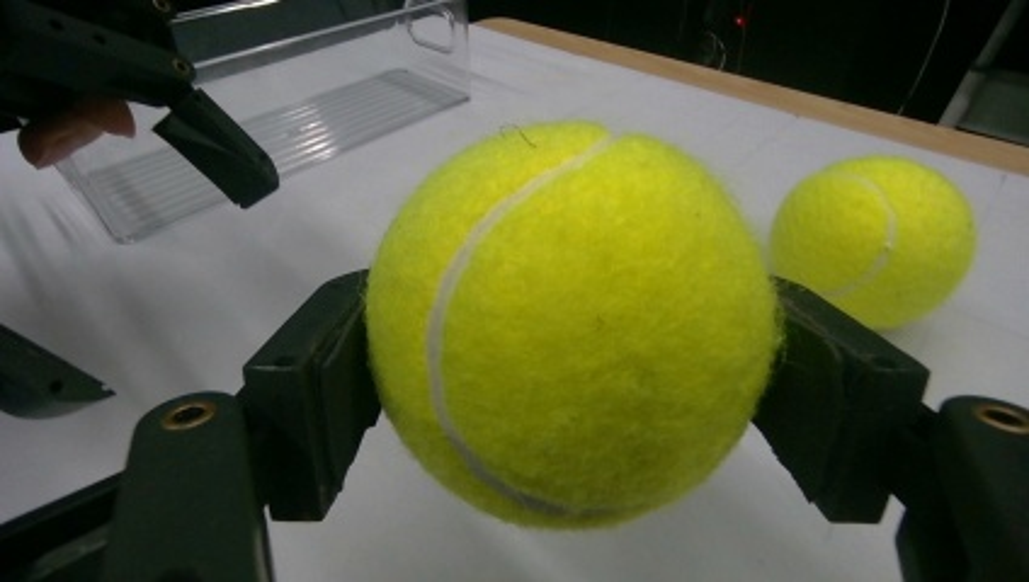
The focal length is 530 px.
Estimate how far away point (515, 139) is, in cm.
6.1
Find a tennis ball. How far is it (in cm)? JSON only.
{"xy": [573, 321], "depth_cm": 5.2}
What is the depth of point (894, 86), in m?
1.288
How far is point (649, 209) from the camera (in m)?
0.053
